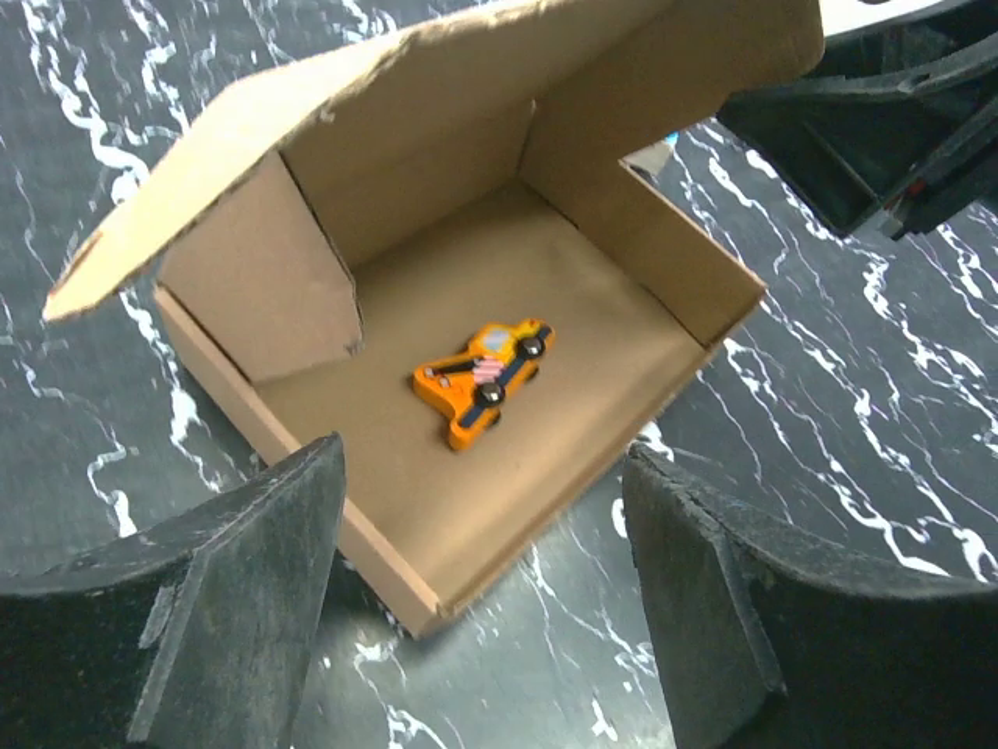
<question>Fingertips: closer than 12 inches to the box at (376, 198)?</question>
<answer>yep</answer>
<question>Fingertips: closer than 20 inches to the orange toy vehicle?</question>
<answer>yep</answer>
